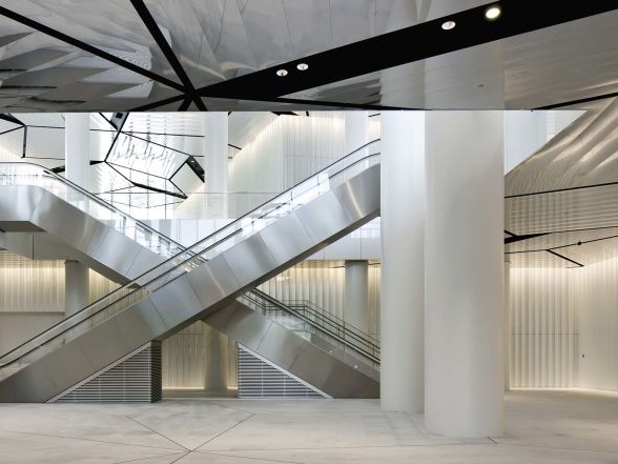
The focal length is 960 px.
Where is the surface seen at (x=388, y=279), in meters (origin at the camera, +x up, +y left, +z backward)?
(-0.85, -1.42, -17.23)

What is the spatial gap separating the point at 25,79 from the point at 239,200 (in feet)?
64.6

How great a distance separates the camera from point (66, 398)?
20.0 m

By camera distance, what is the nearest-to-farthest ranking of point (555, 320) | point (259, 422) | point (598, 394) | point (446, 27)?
point (446, 27) → point (259, 422) → point (598, 394) → point (555, 320)

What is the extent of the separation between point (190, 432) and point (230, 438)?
108 cm

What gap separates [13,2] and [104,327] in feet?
46.0

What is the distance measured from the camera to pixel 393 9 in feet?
23.8

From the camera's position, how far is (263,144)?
3590 cm

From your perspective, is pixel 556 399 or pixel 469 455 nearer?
pixel 469 455

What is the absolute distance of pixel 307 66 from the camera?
8.71 metres

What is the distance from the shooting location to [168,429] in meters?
14.3

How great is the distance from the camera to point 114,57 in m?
8.35

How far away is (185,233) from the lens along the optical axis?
28734mm

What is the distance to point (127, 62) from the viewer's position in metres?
8.51

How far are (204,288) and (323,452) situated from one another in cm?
957

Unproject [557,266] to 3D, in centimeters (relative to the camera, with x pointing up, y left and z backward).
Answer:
(-111, -794, -3092)

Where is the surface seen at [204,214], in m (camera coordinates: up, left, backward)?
(0.55, 3.20, -29.15)

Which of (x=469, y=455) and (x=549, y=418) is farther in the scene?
(x=549, y=418)

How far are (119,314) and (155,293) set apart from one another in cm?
88

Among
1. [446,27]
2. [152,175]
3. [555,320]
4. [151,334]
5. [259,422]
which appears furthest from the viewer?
[152,175]

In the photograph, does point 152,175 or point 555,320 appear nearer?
point 555,320

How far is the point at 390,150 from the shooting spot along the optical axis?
17.4 m

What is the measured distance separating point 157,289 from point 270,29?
44.2 ft
